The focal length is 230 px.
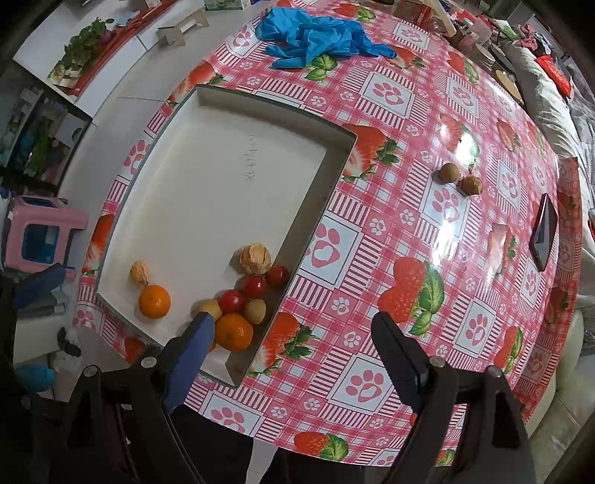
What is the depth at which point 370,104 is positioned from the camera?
0.804ft

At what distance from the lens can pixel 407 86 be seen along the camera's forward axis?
9.74 inches

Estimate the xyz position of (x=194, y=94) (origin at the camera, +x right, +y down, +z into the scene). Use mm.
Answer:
(-123, -202, 217)

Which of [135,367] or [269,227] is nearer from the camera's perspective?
[135,367]

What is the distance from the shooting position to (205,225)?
235 millimetres

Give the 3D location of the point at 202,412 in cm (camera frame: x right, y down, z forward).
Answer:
(-11.5, 20.2, 22.4)

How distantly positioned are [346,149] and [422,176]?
0.343 ft

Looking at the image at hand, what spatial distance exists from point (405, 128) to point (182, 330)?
1.232ft

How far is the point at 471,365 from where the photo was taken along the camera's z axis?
0.738 feet

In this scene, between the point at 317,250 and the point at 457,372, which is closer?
the point at 457,372

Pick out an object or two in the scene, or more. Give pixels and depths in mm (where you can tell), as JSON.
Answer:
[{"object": "desk", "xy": [391, 260], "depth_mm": 236}, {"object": "dark phone", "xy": [544, 231]}]

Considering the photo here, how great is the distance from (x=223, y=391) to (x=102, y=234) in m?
0.245

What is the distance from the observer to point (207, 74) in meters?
0.230

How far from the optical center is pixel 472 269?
233 millimetres

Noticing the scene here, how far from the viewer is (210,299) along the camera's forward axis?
229 mm

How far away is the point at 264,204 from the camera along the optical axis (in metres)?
0.236

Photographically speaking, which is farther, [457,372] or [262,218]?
[262,218]

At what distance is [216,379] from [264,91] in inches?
13.81
